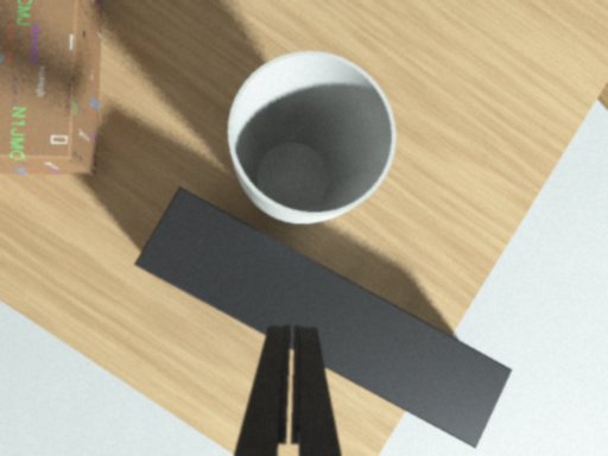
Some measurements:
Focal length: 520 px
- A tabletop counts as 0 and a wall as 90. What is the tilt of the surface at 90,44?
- 90 degrees.
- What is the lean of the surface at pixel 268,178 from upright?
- 90 degrees.
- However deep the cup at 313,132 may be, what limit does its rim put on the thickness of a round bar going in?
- 4.8 cm.
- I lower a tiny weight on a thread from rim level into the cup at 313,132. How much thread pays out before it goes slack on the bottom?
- 7.3 cm.
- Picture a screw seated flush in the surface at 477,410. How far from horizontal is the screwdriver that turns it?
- 90 degrees.
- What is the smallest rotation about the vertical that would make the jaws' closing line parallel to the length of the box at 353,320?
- 27 degrees.
